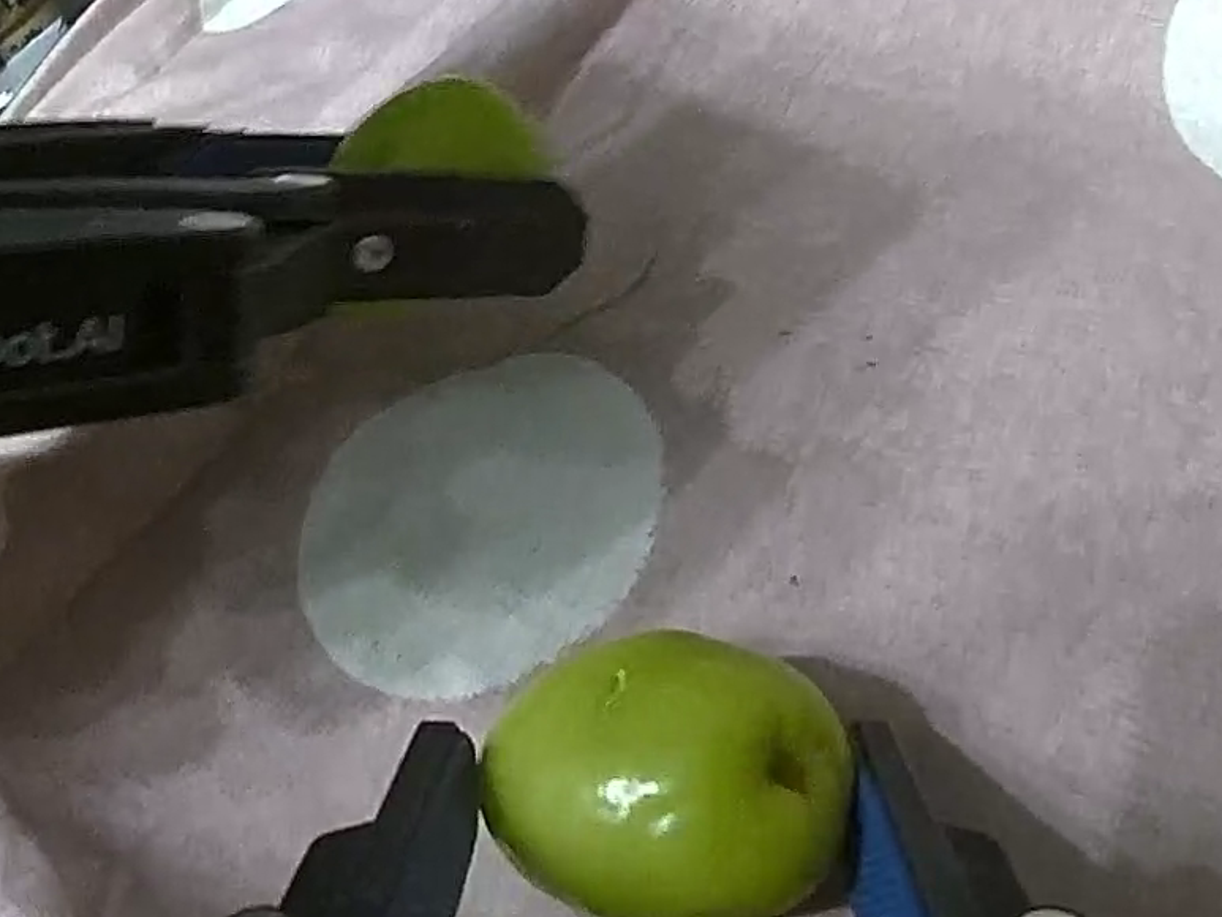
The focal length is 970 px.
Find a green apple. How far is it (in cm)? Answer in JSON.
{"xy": [661, 781], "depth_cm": 9.8}
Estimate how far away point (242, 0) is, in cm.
33.9
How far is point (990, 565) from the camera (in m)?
0.137
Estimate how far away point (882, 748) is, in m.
0.109
